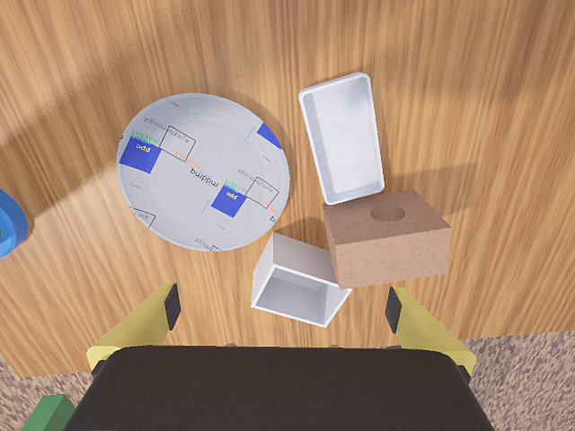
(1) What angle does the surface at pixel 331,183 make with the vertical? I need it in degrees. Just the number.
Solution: 90
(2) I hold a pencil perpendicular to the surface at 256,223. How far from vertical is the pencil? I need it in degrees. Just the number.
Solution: 21
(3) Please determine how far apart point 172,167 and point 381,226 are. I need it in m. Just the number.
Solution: 0.21
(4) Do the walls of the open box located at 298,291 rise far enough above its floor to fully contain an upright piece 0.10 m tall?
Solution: nope
